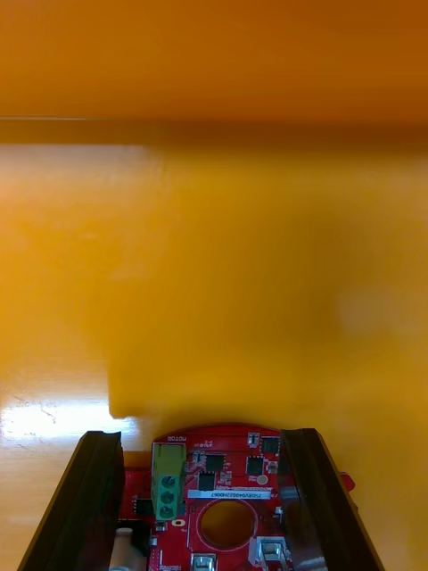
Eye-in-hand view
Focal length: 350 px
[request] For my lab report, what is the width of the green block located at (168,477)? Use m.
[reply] 0.010 meters
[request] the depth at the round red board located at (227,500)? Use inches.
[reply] 4.7 inches
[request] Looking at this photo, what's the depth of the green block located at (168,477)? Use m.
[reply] 0.103 meters
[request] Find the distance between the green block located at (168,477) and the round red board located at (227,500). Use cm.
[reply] 2.9 centimeters
